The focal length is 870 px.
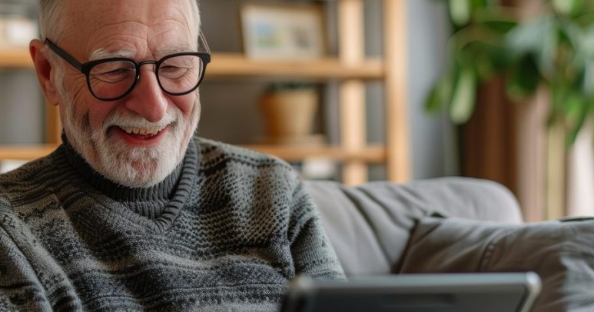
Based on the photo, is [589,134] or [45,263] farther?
[589,134]

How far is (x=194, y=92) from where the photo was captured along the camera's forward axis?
1441mm

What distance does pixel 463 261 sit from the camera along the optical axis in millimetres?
1621

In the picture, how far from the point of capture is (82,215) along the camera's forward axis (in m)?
1.35

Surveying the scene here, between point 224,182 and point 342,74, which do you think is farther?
point 342,74

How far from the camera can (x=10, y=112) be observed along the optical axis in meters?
3.21

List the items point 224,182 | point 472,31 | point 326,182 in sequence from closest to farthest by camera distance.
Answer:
point 224,182 → point 326,182 → point 472,31

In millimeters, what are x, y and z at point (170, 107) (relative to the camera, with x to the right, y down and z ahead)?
(-204, -79, 1404)

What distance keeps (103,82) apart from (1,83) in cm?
200

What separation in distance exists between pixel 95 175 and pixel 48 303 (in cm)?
26

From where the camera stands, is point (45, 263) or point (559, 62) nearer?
point (45, 263)

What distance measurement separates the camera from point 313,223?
1501 millimetres

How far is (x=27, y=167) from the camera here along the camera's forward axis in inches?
55.5

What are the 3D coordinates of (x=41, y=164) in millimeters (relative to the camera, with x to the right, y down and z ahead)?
(-418, 14, 1415)

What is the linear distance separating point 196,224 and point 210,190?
0.08 m

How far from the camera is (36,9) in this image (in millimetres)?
3134

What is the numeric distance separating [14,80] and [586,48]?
201cm

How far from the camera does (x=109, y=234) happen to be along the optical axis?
1.35 metres

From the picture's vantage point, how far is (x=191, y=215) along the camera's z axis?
1.45 metres

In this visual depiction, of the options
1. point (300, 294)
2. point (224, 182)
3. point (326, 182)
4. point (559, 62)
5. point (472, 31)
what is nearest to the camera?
point (300, 294)

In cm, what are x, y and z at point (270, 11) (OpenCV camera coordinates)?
(-11, -57, 344)

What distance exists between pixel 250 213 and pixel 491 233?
49 centimetres

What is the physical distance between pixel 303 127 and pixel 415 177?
0.82m
